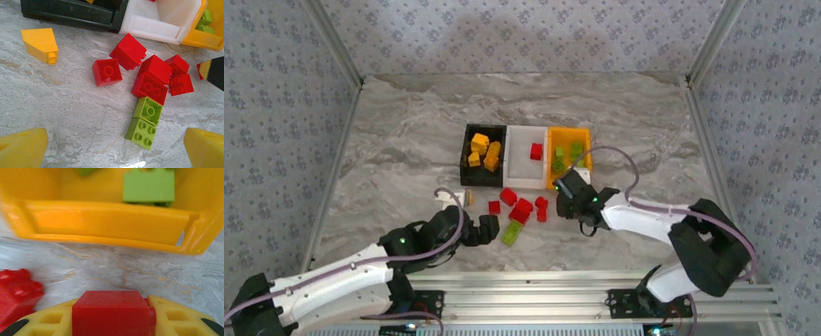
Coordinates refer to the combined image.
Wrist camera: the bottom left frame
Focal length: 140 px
Question: Under 5 cm from my fingertips to the red lego near (112, 311)? Answer yes or no.
Answer: yes

